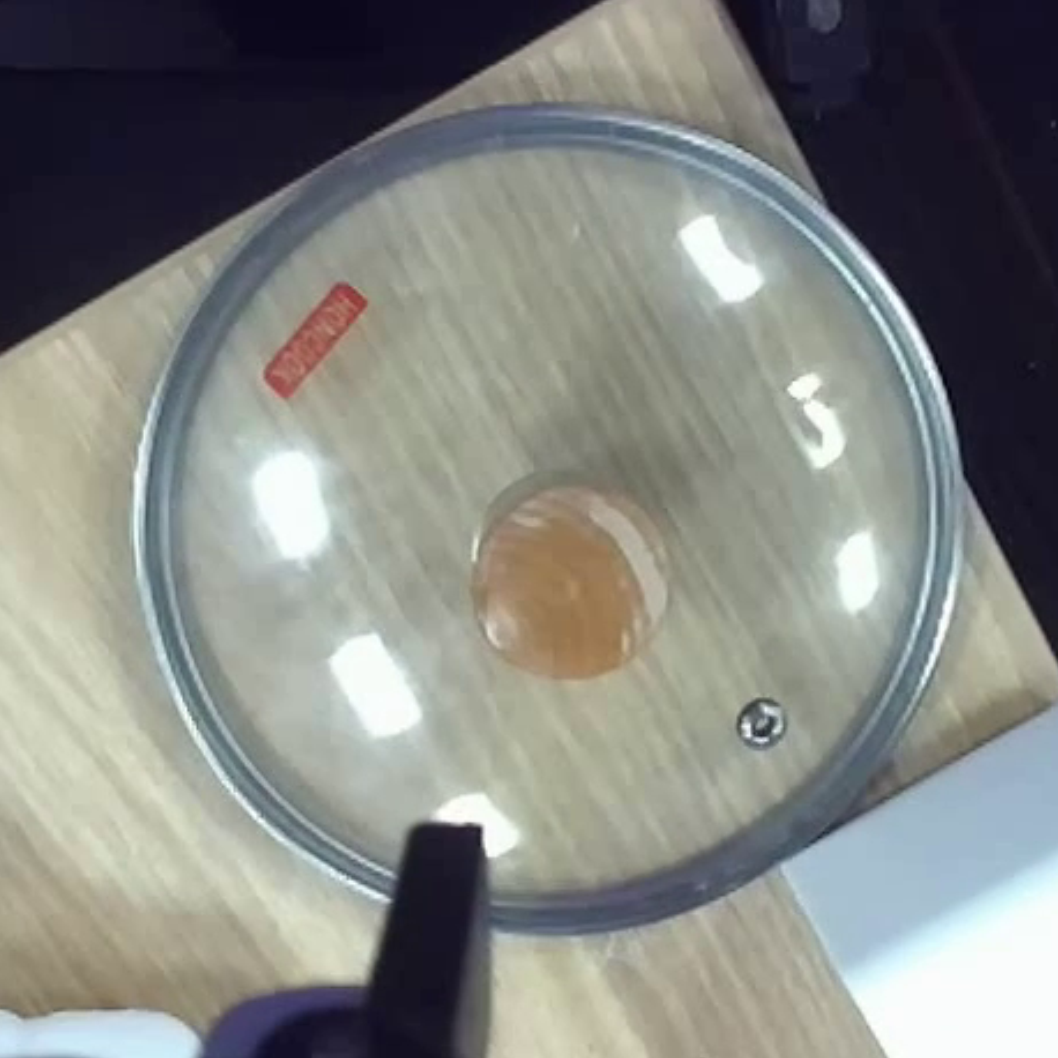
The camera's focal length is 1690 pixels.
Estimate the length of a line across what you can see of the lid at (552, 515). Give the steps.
Actual size ~ 17.7 cm
Edges: (153, 407), (942, 622)
Size in the image = sqrt((942 - 153)**2 + (622 - 407)**2) = 818 px
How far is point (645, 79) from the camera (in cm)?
35.1
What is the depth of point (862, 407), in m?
0.37
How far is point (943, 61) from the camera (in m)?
1.19
